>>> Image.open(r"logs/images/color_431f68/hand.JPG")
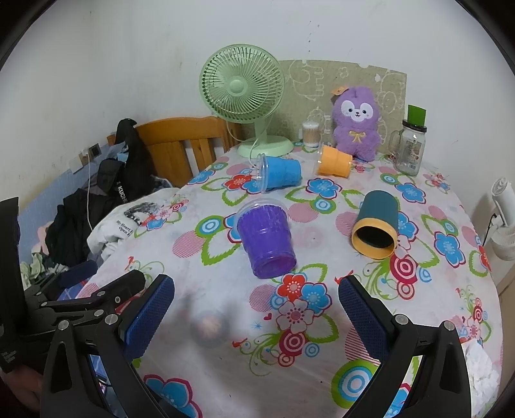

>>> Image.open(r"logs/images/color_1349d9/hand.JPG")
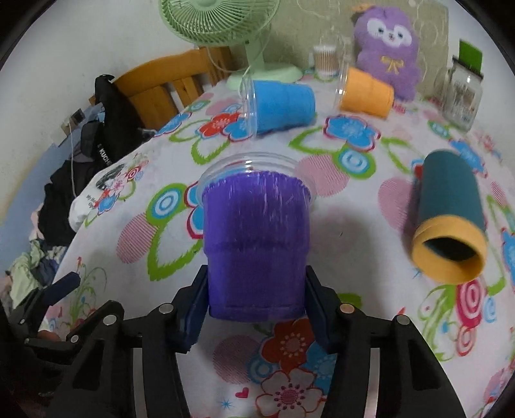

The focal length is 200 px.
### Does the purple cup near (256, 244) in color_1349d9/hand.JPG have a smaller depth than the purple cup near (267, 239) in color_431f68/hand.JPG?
yep

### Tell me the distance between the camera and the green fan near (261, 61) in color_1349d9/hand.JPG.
327 millimeters

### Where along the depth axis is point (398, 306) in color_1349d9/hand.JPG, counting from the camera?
103 millimeters

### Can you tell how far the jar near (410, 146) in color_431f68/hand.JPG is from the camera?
362 millimeters

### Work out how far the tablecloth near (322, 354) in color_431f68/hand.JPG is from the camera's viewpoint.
161 millimeters

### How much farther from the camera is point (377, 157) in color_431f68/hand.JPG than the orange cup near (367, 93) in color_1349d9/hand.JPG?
307 millimeters

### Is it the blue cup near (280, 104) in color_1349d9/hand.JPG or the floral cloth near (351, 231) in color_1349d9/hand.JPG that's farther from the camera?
the blue cup

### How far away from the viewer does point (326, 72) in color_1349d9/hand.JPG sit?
338 millimeters

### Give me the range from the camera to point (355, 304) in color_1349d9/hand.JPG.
113 millimeters

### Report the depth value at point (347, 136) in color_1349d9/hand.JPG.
204 millimeters

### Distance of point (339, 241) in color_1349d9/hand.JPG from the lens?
140 millimeters

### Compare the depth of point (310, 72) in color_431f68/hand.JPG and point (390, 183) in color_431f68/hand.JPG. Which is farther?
point (310, 72) in color_431f68/hand.JPG

